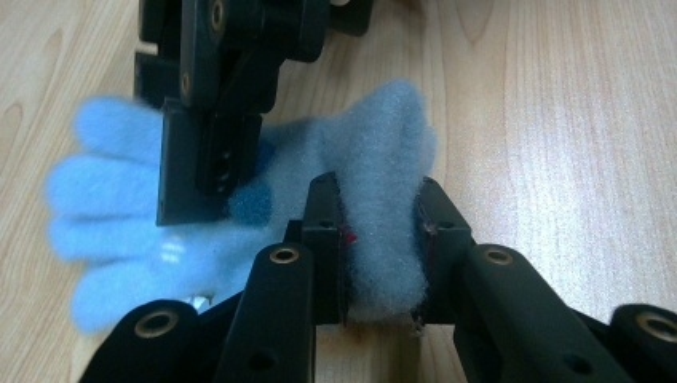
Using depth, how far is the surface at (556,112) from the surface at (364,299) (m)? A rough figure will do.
0.10 metres
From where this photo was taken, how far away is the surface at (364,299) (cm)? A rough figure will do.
8 centimetres
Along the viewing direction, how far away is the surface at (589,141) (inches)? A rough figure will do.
5 inches
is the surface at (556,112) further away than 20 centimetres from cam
no
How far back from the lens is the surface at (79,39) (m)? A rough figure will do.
0.19 metres
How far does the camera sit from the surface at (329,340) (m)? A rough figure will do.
0.11 metres
